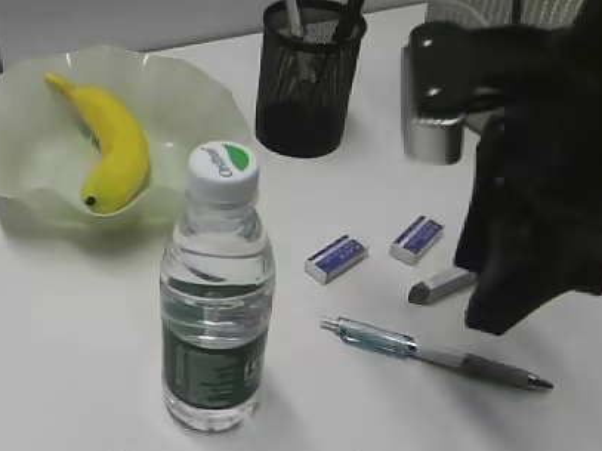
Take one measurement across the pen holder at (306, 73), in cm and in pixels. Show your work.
Real size ≈ 7.2 cm
Edge pixels: (260, 74), (350, 81)
Size in the image = sqrt((350 - 260)^2 + (81 - 74)^2) = 90 px
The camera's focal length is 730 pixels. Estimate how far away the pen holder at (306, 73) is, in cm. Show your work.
Depth = focal length * real size / size in the image = 730 * 7.2 / 90 = 58.4 cm
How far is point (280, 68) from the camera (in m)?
0.571
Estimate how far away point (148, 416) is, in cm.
42.9
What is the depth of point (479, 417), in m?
0.439
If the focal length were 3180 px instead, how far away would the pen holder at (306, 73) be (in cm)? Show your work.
Depth = focal length * real size / size in the image = 3180 * 7.2 / 90 = 254.4 cm
